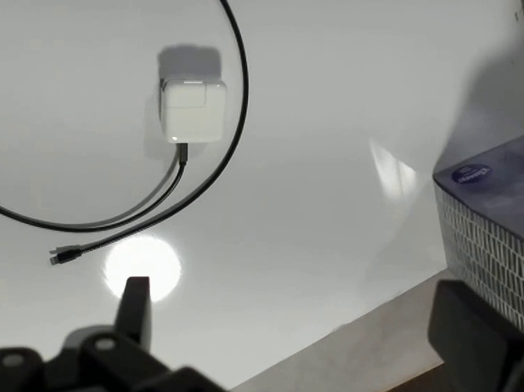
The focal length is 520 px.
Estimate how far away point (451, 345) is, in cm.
14.8
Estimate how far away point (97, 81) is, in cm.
38.0
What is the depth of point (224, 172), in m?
0.434
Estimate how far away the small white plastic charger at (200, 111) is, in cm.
38.2
